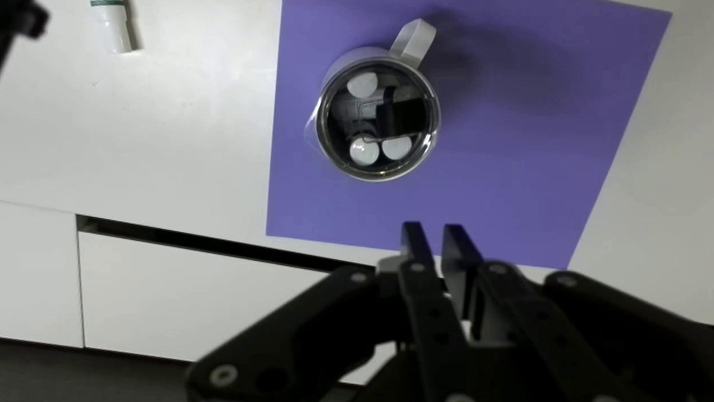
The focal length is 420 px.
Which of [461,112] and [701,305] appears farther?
[701,305]

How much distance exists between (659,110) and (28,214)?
61.3 centimetres

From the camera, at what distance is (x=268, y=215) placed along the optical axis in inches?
16.48

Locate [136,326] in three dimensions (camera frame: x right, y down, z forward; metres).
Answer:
(-0.250, 0.142, 0.473)

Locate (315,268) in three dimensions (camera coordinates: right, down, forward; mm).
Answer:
(-45, 73, 454)

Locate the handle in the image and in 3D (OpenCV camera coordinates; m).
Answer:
(414,42), at (0.039, -0.106, 0.278)

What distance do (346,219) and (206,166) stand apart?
14.4 centimetres

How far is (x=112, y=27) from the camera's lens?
0.328 m

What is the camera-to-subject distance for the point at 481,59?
36.3 cm

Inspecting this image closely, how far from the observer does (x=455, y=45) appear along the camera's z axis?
0.357 meters

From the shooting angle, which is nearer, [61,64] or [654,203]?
[61,64]

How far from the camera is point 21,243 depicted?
1.390 ft

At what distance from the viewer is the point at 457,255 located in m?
0.147

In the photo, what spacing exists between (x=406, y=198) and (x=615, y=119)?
0.680 ft

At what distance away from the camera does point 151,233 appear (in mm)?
433

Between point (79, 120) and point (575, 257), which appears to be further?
point (575, 257)

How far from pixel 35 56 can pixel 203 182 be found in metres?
0.167

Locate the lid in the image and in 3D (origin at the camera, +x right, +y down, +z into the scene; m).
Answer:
[358,115], at (0.001, -0.060, 0.294)

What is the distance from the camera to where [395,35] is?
35.2cm
